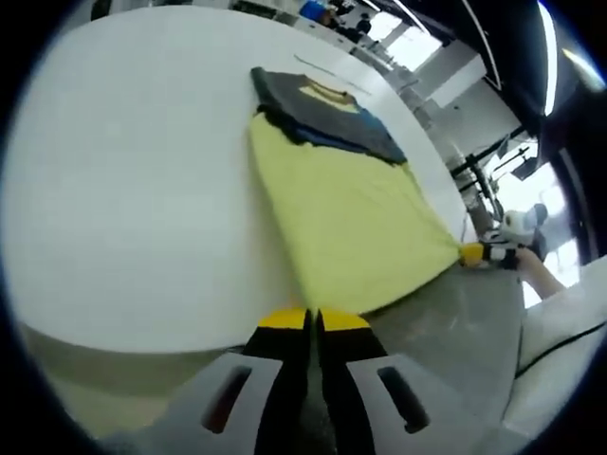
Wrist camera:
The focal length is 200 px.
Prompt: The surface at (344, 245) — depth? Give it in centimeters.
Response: 19.3 centimeters

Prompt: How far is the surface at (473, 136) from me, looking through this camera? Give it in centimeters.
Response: 327.6 centimeters

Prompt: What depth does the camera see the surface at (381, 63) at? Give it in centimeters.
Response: 214.1 centimeters

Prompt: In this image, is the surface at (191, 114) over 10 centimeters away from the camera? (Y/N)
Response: Y

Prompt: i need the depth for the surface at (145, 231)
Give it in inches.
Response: 4.5 inches

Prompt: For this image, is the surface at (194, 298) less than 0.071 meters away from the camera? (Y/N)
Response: N

